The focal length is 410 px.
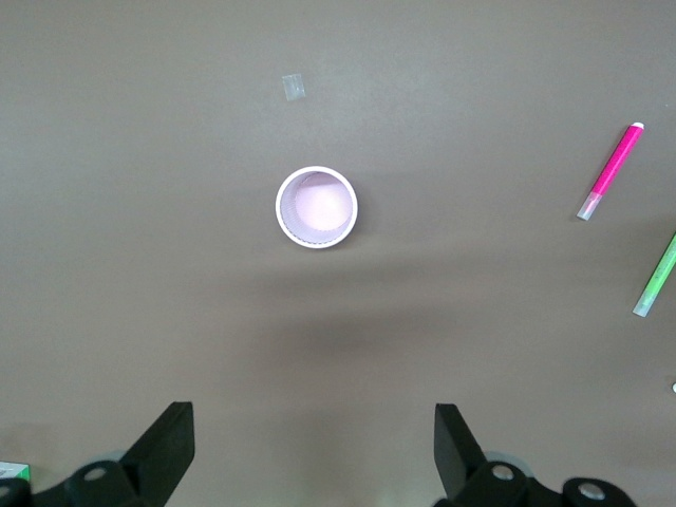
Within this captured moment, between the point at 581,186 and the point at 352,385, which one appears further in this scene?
the point at 352,385

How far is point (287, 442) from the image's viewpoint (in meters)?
0.621

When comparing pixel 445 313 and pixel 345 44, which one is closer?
pixel 345 44

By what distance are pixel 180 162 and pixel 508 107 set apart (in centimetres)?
43.1

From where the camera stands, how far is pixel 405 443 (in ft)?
2.014

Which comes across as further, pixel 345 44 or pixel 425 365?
pixel 425 365

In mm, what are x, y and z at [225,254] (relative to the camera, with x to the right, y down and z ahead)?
(-160, -6, 565)

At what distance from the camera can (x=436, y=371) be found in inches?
23.17

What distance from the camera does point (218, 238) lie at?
0.561 metres

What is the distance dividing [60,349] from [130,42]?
44.4 cm

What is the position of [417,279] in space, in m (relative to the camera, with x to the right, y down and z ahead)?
(0.105, 0.029, 0.562)

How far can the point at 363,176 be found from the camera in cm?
53.7

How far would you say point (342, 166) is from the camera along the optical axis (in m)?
0.535

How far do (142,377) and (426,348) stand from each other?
0.423 m

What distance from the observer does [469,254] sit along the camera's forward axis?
552 millimetres

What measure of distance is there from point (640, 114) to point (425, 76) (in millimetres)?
274

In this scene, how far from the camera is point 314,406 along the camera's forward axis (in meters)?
0.607

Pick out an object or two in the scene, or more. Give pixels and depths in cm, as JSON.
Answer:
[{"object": "pink cup", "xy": [317, 207], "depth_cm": 54.2}, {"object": "pink marker", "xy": [608, 174], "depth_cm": 51.6}]
